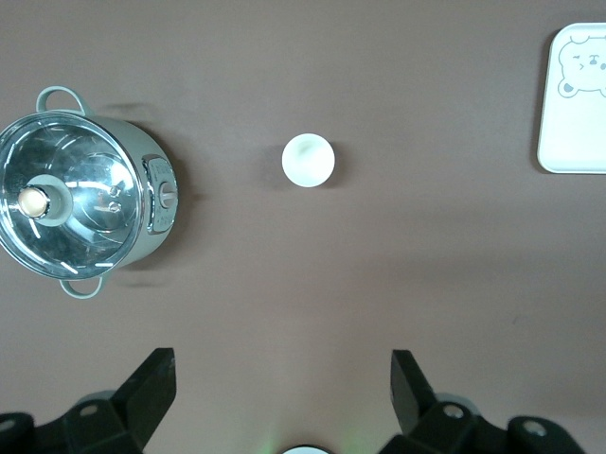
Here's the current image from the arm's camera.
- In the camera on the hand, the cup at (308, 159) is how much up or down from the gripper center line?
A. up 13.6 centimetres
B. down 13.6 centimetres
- A
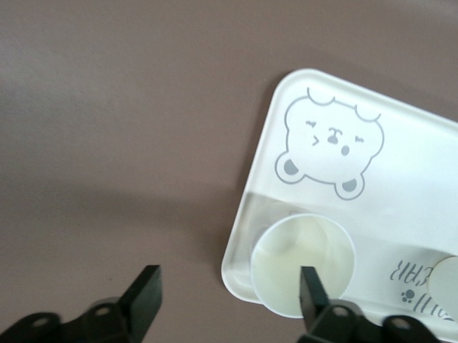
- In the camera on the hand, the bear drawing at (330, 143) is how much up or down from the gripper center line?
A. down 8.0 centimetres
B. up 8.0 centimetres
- B
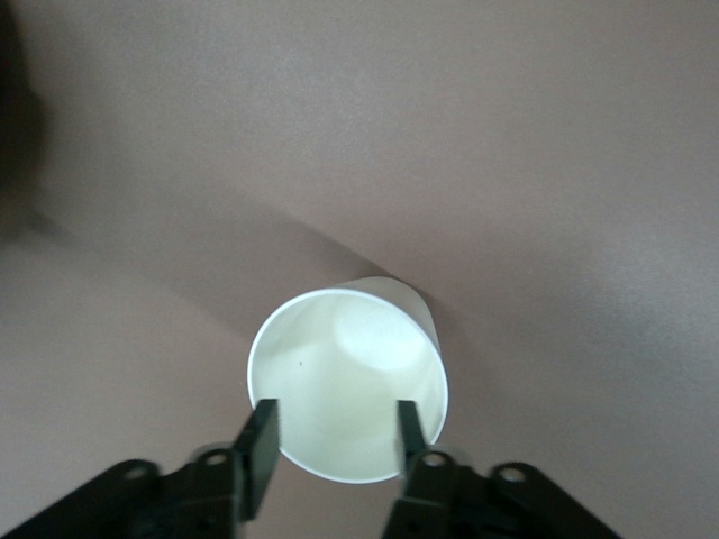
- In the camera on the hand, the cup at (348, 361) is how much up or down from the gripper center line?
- up 0.9 centimetres
